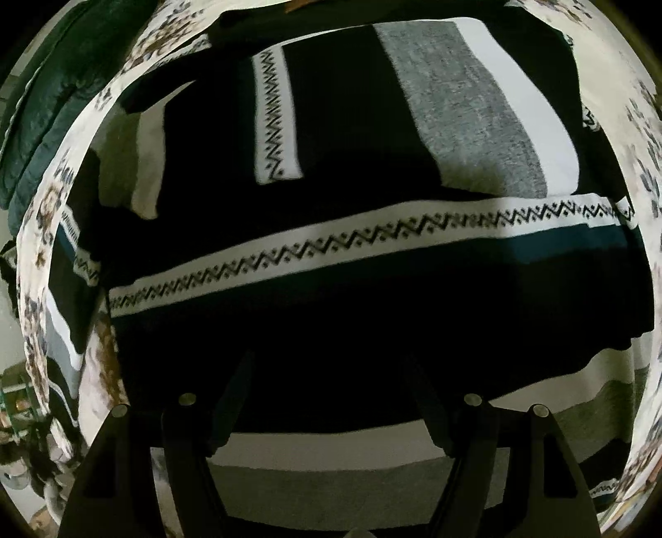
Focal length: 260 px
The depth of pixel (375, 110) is 135 mm.
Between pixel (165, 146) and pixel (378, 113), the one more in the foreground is pixel (378, 113).
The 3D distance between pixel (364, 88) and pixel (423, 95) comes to 41 mm.
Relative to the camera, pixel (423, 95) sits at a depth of 129 mm.
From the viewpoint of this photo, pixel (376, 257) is 136 mm away.
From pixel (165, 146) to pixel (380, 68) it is 186 mm.
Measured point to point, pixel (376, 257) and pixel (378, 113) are 95 mm apart.
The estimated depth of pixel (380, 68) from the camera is 134 mm.
